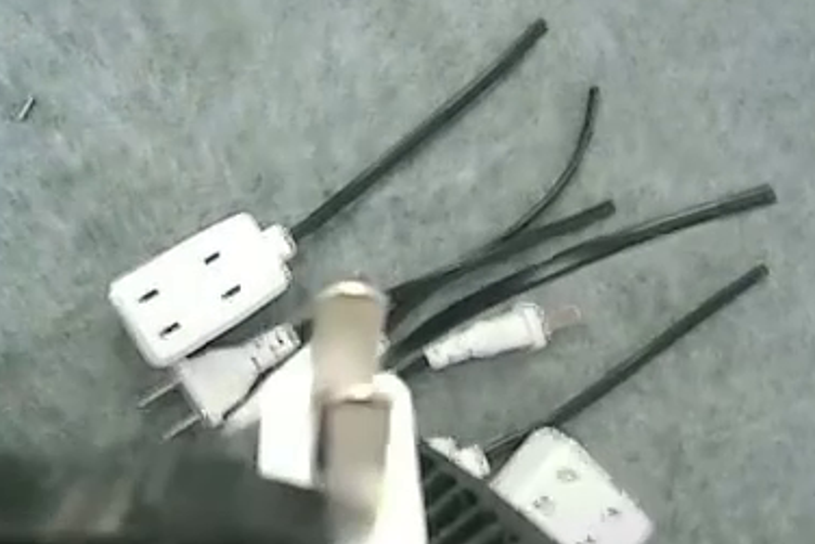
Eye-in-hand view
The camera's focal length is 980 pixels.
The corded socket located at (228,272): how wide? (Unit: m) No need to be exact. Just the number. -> 0.03
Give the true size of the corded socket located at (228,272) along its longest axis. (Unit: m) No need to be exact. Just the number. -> 0.06
